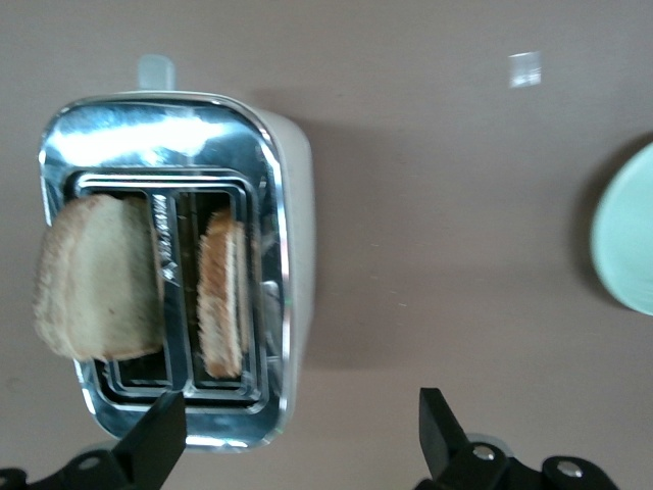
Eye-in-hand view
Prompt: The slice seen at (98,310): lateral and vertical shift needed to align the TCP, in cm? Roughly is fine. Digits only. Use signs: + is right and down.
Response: [-12, -2]

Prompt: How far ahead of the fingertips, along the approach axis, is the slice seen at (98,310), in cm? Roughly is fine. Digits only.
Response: 6

